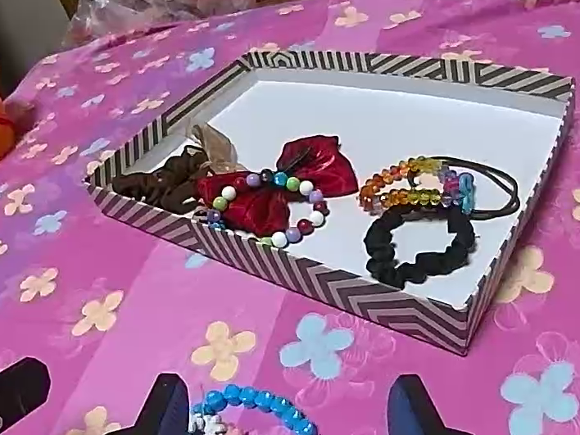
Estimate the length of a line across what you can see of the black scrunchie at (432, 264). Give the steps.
True size ~ 6.1 cm
Edges: (365, 246), (474, 246)
Apparent size = 474 - 365 = 109 px
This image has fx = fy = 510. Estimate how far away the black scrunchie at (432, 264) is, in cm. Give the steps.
Distance from the camera = focal length * true size / apparent size = 510 * 6.1 / 109 = 28.5 cm
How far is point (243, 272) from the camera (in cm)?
31.5
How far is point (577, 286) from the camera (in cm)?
23.1
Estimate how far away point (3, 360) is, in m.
0.325
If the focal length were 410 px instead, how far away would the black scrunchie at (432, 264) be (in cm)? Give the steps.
Distance from the camera = focal length * true size / apparent size = 410 * 6.1 / 109 = 22.9 cm
